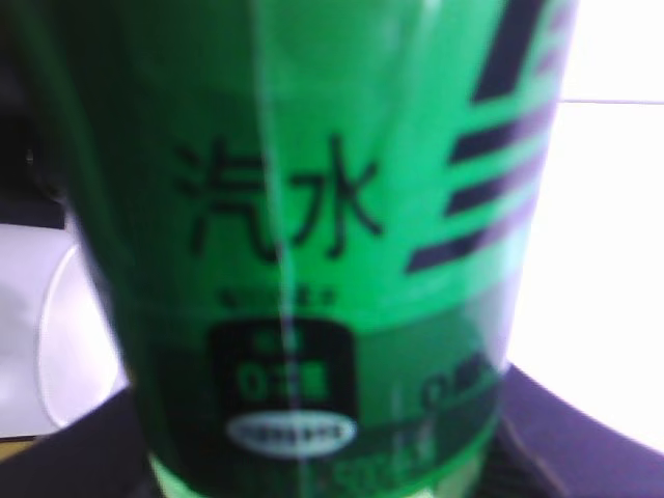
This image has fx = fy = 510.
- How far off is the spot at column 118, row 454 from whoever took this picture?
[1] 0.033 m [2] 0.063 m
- [2] 0.063 m
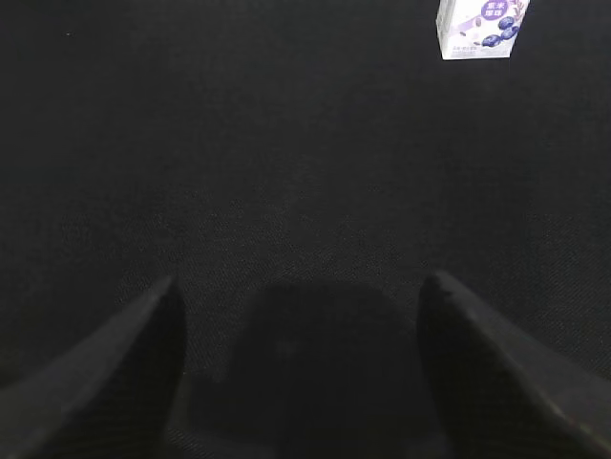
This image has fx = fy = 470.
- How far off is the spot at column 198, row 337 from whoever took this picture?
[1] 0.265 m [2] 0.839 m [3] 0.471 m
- [1] 0.265 m
